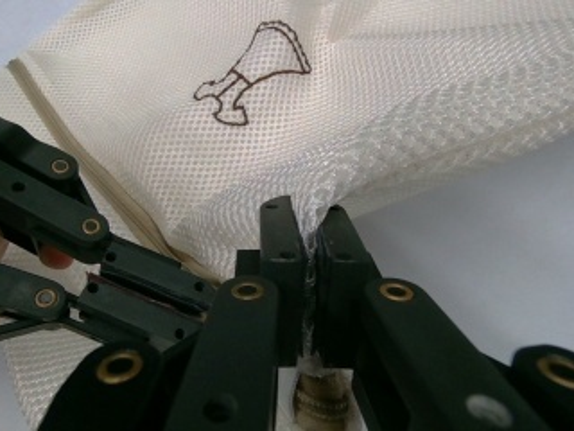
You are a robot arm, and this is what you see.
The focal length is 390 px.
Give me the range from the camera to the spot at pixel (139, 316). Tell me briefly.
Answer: Depth: 4.8 inches.
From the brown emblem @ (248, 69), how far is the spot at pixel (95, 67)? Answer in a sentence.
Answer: I'd say 5.0 inches.
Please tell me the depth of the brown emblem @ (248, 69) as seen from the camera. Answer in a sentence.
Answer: The brown emblem @ (248, 69) sits about 9.6 inches away.
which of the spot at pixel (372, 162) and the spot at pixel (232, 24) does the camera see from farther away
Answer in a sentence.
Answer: The spot at pixel (232, 24) is further away.
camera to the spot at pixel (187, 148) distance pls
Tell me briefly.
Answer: Estimated at 8.9 inches.
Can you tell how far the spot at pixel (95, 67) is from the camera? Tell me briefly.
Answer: Somewhere near 11.1 inches.
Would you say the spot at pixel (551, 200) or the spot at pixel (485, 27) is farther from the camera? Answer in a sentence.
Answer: It would be the spot at pixel (485, 27).
